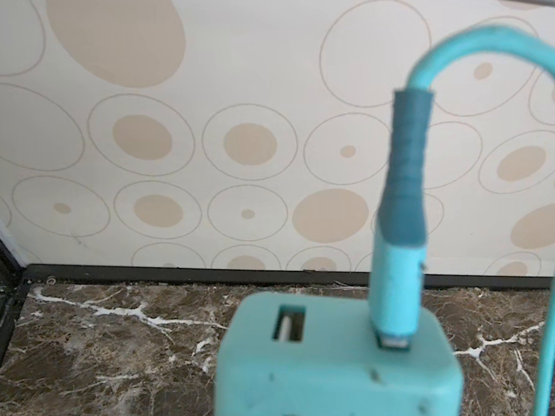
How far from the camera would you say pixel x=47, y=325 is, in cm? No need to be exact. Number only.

53

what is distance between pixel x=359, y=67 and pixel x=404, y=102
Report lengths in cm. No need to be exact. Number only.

35

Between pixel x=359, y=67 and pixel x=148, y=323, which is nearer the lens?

pixel x=359, y=67

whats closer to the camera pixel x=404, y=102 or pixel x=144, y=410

pixel x=404, y=102

